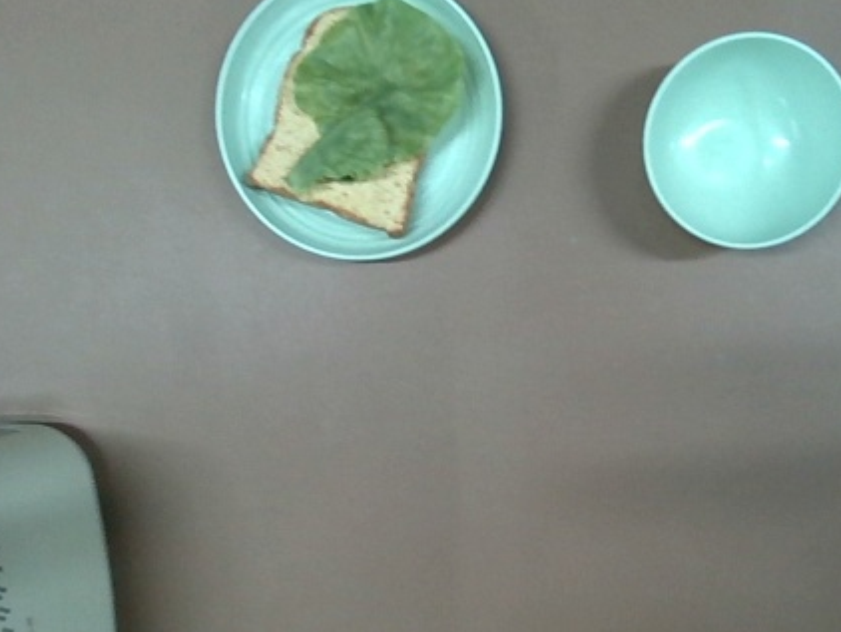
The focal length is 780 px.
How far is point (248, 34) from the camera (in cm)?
53.4
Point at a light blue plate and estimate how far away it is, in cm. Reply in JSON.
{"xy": [465, 150], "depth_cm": 54.5}
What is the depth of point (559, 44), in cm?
54.2
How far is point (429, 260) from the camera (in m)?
0.564
